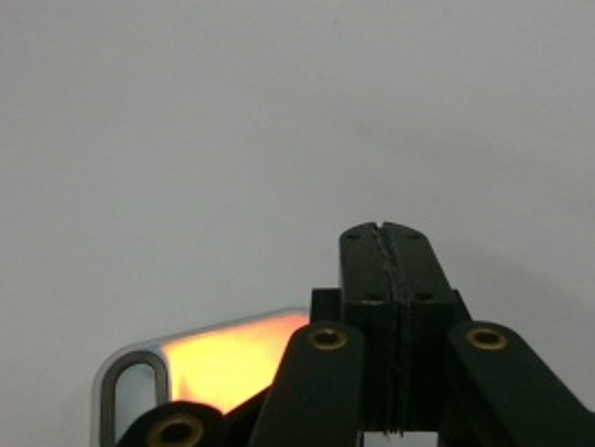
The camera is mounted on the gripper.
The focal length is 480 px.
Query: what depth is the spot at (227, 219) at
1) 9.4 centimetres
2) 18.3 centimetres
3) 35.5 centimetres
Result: 2
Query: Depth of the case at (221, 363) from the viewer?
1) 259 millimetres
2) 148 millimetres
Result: 2
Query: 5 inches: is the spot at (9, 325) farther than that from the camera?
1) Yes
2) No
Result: 1
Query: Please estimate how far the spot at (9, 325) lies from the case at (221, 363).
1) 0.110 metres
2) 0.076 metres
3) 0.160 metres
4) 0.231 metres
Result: 2
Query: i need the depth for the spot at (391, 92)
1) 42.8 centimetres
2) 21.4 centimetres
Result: 2
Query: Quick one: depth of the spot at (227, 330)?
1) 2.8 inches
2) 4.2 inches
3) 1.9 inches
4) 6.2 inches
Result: 4
